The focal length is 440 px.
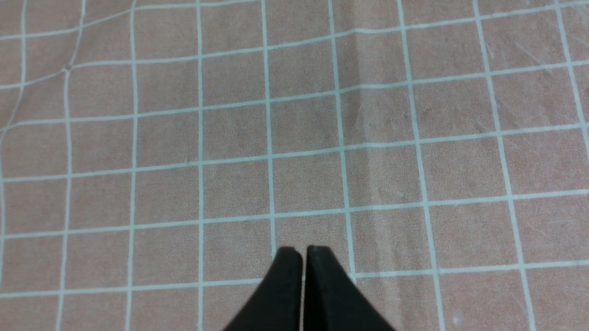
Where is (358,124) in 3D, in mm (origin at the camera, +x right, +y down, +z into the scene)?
(41, -26, 281)

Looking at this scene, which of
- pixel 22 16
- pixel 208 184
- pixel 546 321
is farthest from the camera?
pixel 22 16

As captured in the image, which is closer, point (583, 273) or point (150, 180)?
point (583, 273)

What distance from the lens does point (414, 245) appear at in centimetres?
26.1

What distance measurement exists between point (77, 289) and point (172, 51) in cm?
17.7

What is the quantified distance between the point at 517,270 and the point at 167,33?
281 millimetres

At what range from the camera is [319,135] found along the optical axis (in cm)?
28.6

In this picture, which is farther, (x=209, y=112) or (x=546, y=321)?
(x=209, y=112)

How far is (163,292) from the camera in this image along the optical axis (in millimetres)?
281

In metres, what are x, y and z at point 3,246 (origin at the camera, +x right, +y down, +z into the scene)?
(-0.203, 0.057, 0.306)

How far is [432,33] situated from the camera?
0.948 ft

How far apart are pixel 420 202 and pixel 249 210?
108 mm

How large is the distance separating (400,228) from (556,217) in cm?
8.8

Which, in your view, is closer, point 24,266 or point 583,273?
point 583,273

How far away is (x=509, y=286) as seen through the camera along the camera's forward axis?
0.813 feet

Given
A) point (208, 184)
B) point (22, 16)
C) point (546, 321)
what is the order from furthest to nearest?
point (22, 16) → point (208, 184) → point (546, 321)

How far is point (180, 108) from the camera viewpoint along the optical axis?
0.309 metres

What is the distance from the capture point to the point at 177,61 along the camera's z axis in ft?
1.041

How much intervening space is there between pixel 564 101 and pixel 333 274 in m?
0.237

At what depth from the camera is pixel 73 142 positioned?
1.031ft

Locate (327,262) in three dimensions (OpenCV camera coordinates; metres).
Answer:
(0.008, 0.023, 0.103)

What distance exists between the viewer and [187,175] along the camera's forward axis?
297 mm

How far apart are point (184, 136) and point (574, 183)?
0.245m
